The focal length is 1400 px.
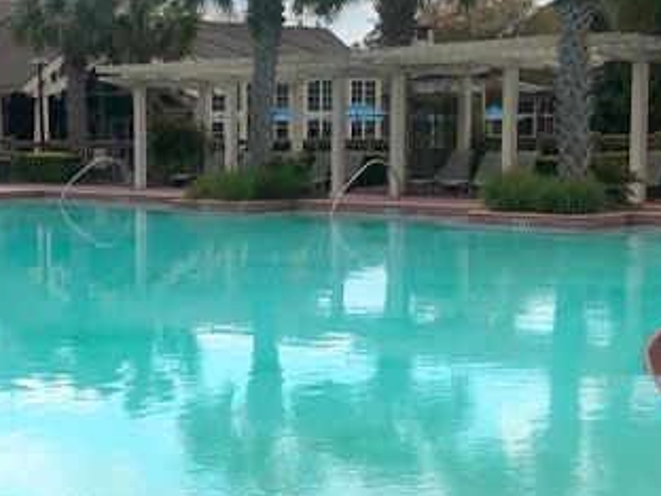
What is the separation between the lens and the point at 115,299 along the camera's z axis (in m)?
14.4

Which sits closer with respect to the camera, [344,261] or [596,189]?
[344,261]

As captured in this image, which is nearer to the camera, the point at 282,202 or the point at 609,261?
the point at 609,261

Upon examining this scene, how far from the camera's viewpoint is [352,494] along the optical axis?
6902mm

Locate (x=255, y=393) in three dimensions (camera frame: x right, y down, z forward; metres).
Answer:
(-0.51, 0.99, 9.50)

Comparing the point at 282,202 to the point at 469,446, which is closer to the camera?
the point at 469,446

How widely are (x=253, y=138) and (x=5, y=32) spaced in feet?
55.3

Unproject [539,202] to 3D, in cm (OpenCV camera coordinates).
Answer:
(326, -70, 2271)

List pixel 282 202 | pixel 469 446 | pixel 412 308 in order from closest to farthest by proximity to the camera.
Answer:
pixel 469 446 < pixel 412 308 < pixel 282 202

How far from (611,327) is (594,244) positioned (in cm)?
790

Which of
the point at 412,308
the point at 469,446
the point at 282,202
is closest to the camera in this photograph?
the point at 469,446

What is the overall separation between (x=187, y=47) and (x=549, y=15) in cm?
2362

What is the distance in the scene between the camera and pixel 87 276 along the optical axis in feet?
54.5

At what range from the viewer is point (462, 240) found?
836 inches

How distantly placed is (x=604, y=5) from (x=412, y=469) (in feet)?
66.3

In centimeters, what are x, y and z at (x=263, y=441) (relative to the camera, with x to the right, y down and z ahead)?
(-38, 112, 803)

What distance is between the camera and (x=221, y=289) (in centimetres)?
1542

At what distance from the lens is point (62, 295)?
14796mm

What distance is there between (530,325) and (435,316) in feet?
3.06

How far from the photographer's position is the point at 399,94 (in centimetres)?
2903

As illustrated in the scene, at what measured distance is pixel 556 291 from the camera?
15.1 meters

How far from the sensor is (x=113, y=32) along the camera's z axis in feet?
114

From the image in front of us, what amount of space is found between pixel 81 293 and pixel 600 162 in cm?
1278
